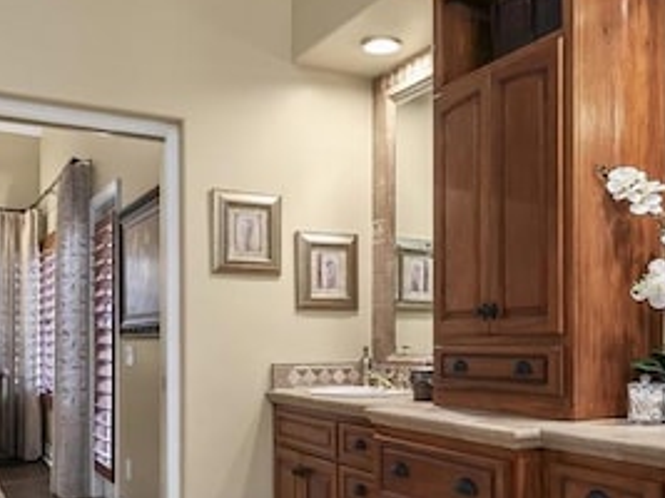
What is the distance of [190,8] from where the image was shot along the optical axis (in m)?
3.95

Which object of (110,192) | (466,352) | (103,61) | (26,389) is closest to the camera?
(466,352)

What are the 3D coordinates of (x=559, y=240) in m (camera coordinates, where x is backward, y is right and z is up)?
(-2.38, 0.66, 0.02)

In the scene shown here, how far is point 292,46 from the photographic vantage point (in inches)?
162

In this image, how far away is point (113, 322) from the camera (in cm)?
551

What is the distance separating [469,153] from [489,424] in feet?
3.19

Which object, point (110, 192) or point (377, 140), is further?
point (110, 192)

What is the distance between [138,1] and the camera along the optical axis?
3843 mm

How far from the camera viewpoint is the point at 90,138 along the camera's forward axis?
5.97 metres

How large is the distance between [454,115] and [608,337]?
38.0 inches

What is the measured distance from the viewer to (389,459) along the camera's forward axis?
2.71 metres

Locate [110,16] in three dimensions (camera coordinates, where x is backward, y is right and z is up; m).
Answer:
(-3.78, -0.91, 0.96)

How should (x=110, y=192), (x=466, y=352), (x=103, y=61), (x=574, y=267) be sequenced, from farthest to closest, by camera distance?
(x=110, y=192), (x=103, y=61), (x=466, y=352), (x=574, y=267)

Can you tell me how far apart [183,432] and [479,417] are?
1.72m

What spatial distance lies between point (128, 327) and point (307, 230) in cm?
158

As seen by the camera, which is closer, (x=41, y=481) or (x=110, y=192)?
(x=110, y=192)

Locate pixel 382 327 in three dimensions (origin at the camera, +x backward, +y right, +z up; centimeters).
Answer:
(-413, 25, -40)

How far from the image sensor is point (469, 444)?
2301mm

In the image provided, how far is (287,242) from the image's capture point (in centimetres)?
403

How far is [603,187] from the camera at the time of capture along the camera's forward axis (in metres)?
2.41

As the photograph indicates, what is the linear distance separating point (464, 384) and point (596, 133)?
94 centimetres

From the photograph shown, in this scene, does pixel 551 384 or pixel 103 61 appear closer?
pixel 551 384

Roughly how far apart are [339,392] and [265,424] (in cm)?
44
